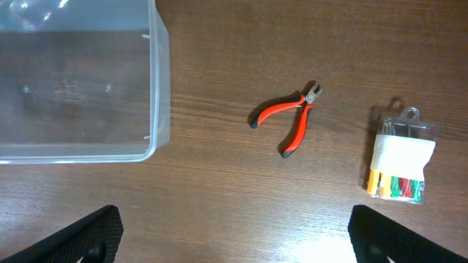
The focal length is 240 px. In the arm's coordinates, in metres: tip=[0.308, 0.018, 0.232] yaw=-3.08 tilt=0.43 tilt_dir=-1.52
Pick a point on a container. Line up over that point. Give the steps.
Container: pixel (85, 82)
Going straight down, the gripper lands at: (231, 155)
Error right in the picture ≈ -0.211 m
Error up in the picture ≈ 0.101 m
Picture right, in the arm's axes = (cos(yaw), sin(yaw)) = (cos(-3.08), sin(-3.08)) = (-0.998, -0.062)
Picture up, in the arm's axes = (-sin(yaw), cos(yaw)) = (0.062, -0.998)
Move = error right * picture right + error up * picture up = -0.211 * (-0.998, -0.062) + 0.101 * (0.062, -0.998) = (0.217, -0.088) m
New position = tip + move = (0.308, 0.018) + (0.217, -0.088) = (0.525, -0.070) m
Length of the move = sqrt(0.217^2 + (-0.088)^2) = 0.234 m
Lined up before moving (within 0.02 m)? 0.234 >= 0.02, so no
